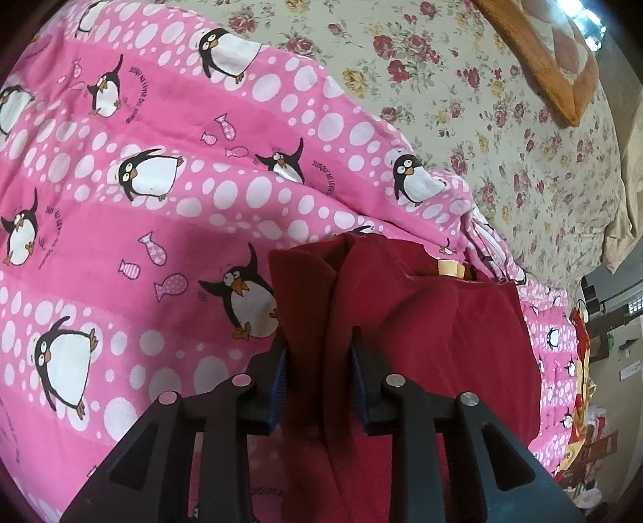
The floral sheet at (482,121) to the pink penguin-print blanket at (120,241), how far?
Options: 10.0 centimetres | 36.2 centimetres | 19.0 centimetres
36.2 centimetres
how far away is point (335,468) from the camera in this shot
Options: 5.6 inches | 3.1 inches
3.1 inches
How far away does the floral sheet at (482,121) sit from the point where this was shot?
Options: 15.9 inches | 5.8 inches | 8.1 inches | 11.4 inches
8.1 inches
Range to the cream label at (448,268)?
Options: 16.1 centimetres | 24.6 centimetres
24.6 centimetres
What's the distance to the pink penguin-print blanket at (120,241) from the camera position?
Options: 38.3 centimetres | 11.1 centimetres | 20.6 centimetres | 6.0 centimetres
11.1 centimetres
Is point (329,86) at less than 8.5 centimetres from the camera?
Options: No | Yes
No
